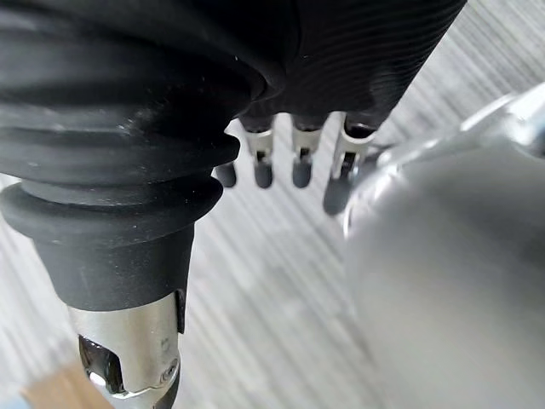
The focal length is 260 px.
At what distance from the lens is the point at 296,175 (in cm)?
20.9

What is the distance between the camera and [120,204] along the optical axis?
2.70 inches

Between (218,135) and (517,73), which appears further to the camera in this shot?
(517,73)

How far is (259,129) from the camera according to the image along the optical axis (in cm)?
13.2

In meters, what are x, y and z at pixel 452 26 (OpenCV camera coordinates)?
(0.359, -0.366, 0.495)

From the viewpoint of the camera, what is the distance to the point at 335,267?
584 mm

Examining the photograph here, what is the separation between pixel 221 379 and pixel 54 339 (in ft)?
1.96

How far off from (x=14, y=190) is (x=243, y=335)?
0.70 metres

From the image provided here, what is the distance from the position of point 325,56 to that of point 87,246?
0.09 metres

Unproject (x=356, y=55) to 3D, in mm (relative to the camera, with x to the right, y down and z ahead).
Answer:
(26, -46, 75)

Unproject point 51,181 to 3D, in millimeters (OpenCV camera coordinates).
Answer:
(-52, -8, 61)

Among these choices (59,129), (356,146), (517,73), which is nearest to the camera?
(59,129)

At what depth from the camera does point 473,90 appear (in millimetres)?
499

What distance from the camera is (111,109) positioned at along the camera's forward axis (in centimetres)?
5.1

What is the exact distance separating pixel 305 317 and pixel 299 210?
26.3 centimetres

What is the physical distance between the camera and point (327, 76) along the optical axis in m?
0.10

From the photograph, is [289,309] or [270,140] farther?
[289,309]

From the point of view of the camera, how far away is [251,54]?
2.38 inches

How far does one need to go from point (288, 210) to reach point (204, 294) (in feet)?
1.09

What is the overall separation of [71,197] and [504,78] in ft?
2.29

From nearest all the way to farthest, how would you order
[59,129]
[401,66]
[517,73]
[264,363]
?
1. [59,129]
2. [401,66]
3. [517,73]
4. [264,363]

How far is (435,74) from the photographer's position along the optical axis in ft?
1.68

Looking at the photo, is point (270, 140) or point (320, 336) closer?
point (270, 140)
